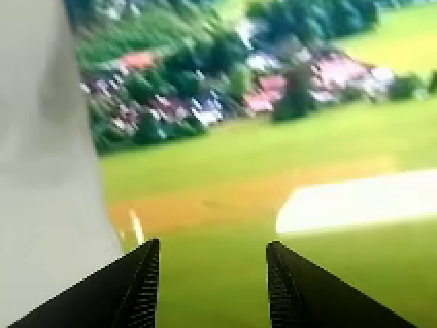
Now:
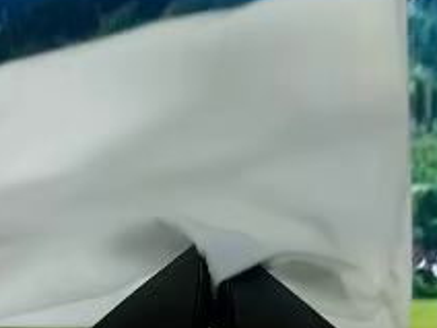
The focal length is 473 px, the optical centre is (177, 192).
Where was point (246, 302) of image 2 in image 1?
on the gripper
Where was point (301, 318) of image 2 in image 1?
on the gripper
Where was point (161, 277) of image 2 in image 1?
on the gripper
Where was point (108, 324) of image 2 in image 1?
on the gripper
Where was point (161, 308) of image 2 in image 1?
on the gripper
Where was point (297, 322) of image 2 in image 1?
on the gripper
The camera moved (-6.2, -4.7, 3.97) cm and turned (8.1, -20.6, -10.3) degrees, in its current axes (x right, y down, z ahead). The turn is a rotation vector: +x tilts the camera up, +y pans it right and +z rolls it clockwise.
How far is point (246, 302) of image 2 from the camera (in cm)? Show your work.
In image 1: it moves with the camera, so can't triangulate
Depth by eye ≈ 12.5 cm
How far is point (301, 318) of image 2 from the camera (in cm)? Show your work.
In image 1: it moves with the camera, so can't triangulate
Depth by eye ≈ 11.3 cm
